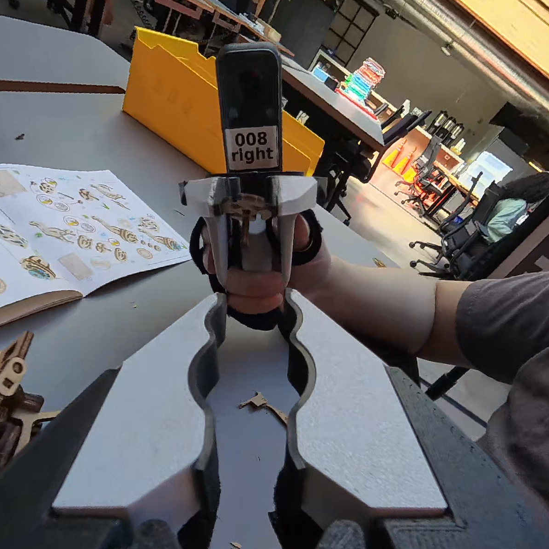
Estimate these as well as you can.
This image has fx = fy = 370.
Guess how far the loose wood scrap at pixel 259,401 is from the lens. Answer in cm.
27.4cm.
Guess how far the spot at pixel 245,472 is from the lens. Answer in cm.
22.6cm.
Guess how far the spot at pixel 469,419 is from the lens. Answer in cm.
209.3cm.
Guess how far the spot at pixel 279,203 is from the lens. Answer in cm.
16.1cm.
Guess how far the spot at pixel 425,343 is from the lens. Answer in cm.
43.4cm.
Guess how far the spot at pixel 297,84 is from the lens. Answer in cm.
166.7cm.
